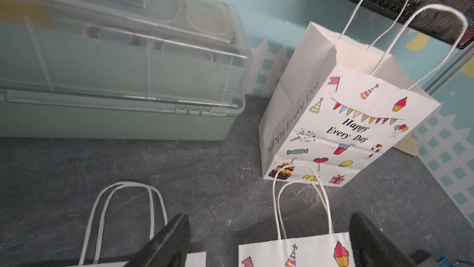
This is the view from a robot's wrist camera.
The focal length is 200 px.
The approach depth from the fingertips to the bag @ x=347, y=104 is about 212 millimetres.
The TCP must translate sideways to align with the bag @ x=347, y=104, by 123 millimetres to the right.
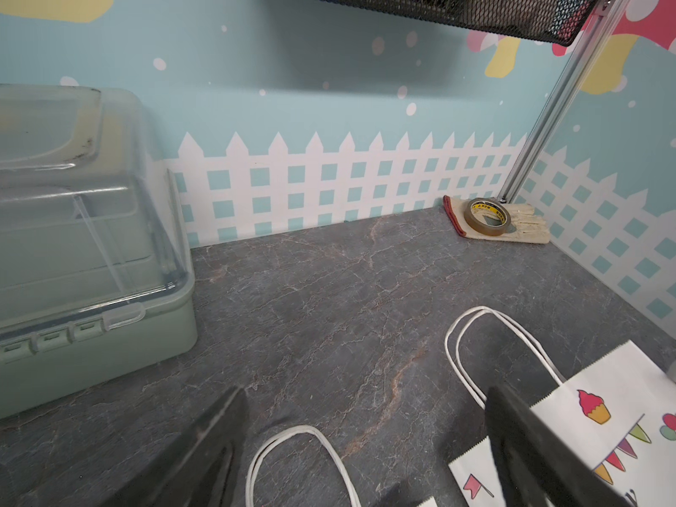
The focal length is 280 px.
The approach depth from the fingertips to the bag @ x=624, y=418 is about 94 millimetres.
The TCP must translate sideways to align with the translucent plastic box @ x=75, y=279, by 209 millimetres to the left.
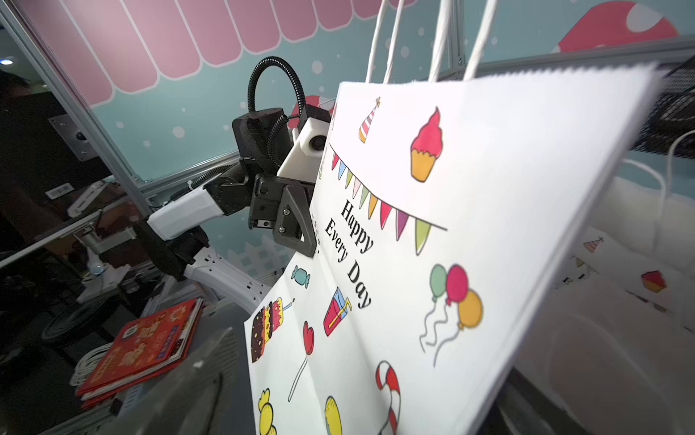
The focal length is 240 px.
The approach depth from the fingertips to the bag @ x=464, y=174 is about 6 millimetres.
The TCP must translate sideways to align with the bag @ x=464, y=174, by 35 millimetres to the right.
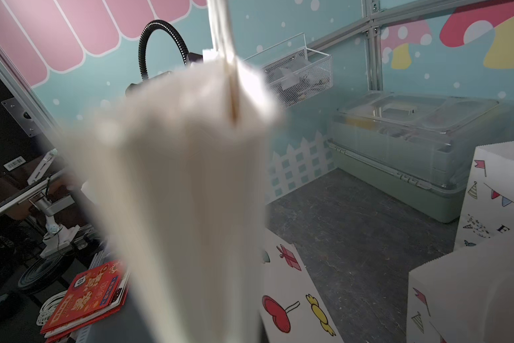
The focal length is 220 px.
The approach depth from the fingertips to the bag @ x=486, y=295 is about 75 millimetres.
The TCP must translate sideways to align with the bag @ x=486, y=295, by 219 millimetres to the right.
